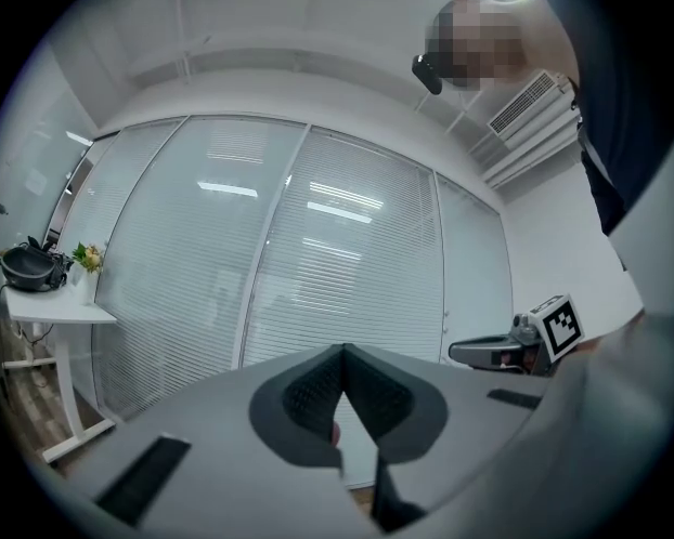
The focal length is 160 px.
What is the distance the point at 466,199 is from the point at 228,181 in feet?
5.321

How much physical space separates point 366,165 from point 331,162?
21.5 cm

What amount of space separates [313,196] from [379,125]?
2.881 feet

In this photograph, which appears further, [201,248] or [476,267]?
[476,267]

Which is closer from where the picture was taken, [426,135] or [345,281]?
[345,281]

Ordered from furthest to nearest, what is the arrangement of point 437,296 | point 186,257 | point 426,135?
1. point 426,135
2. point 437,296
3. point 186,257

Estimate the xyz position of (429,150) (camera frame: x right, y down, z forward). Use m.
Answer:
(0.744, -0.960, 1.038)

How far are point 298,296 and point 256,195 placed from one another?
487 mm

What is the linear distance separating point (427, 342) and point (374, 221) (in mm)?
679

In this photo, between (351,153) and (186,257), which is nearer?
(186,257)

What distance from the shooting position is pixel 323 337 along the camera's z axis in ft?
2.081

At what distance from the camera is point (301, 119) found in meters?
0.785

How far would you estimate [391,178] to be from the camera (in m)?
0.871

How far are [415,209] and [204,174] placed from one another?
3.741ft

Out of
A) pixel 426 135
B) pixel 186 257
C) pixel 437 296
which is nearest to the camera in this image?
pixel 186 257

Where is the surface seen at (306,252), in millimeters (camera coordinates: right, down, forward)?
(-129, -70, 675)

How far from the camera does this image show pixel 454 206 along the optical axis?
986 mm

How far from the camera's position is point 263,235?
0.638m

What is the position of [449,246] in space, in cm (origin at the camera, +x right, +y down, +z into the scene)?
(69.2, -14.4, 88.6)

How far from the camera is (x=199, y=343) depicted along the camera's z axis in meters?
0.496

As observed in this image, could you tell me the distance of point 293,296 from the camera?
0.633 m

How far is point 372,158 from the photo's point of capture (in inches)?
34.12

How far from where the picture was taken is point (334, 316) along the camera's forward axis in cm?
65.8
